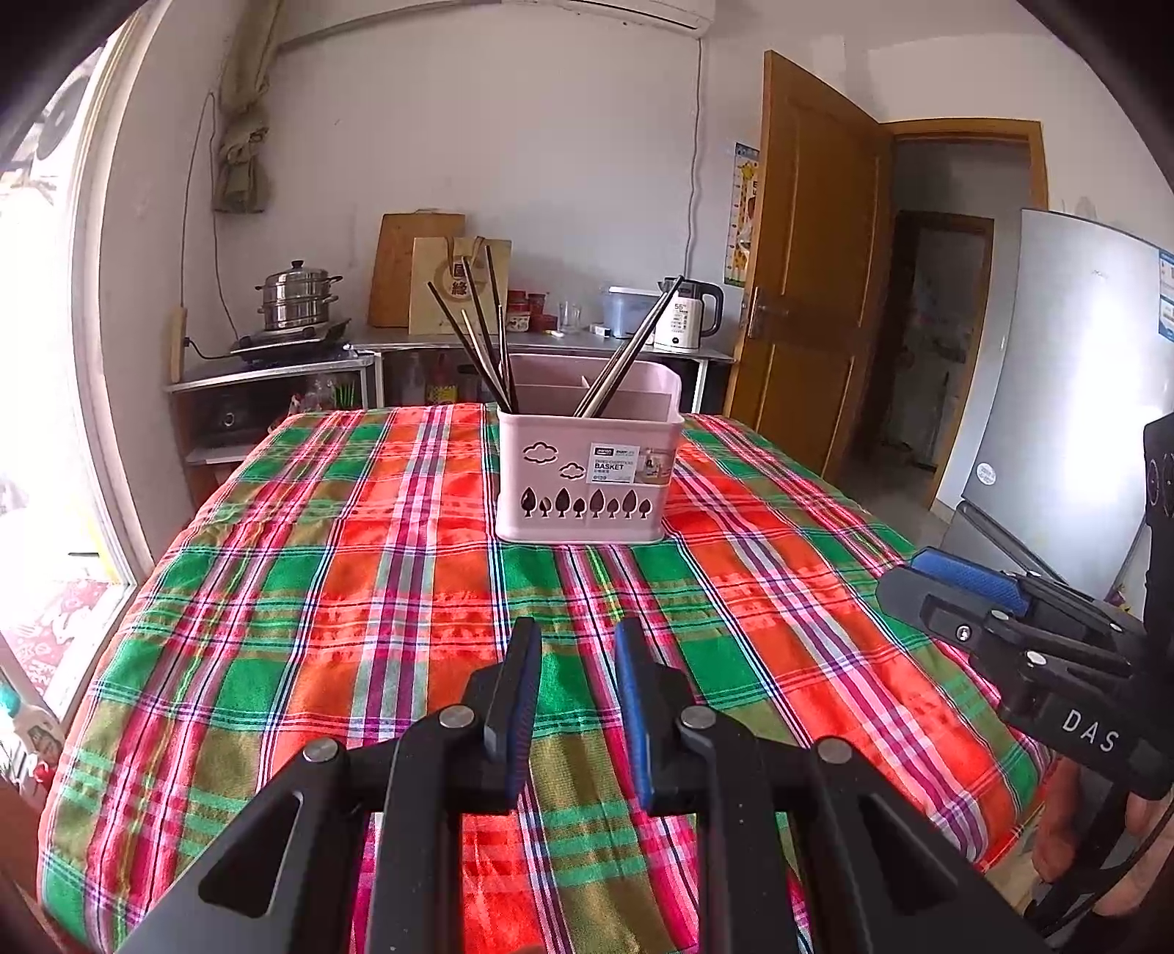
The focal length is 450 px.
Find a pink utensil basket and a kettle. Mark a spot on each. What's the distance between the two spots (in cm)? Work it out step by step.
Pink utensil basket: pixel (577, 478), depth ≈ 36.0 cm
Kettle: pixel (679, 329), depth ≈ 130.2 cm
Offset in the image plane ≈ 62.6 cm
Depth offset = 130.2 − 36.0 = 94.2 cm
Distance = √(offset in the image plane² + depth offset²) = √(62.6² + 94.2²) = 113.1 cm
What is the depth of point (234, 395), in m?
1.118
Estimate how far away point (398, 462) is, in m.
0.487
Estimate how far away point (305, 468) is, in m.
0.455
